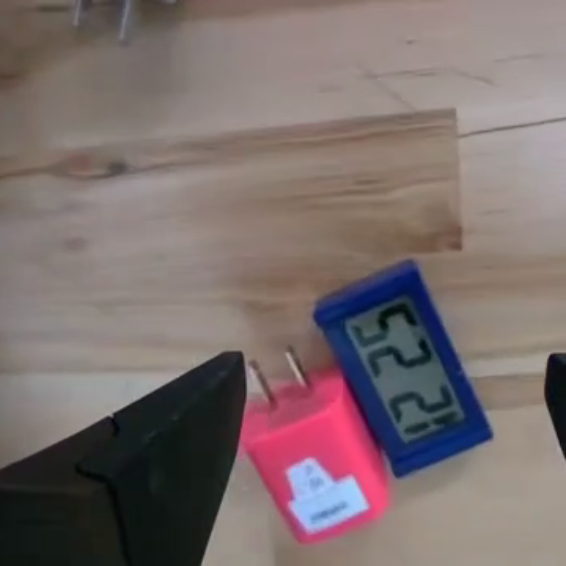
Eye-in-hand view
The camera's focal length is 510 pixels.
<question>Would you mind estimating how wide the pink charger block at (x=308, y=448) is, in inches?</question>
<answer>approx. 1.4 inches</answer>
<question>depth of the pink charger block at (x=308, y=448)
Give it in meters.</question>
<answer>approx. 0.144 meters</answer>
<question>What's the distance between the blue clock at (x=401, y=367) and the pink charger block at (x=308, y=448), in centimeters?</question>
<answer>approx. 3.9 centimeters</answer>
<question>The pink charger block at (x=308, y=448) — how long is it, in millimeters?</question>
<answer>approx. 53 millimeters</answer>
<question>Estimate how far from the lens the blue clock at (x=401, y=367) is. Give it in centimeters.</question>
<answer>approx. 16.2 centimeters</answer>
